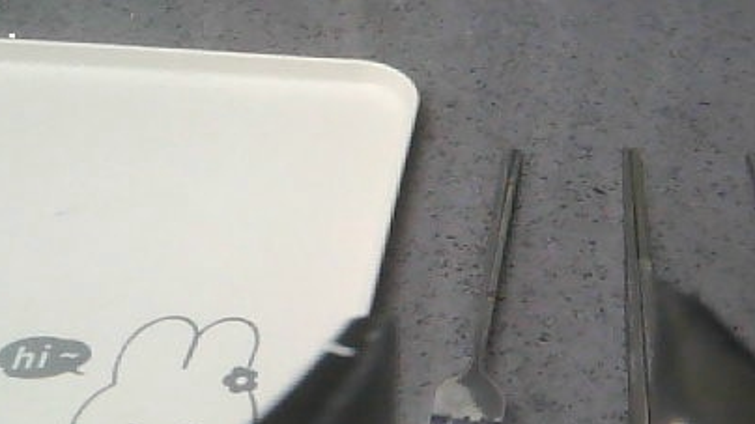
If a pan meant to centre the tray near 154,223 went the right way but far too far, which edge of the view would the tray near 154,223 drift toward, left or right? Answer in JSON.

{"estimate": "right"}

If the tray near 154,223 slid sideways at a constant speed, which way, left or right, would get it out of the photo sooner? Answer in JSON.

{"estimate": "left"}

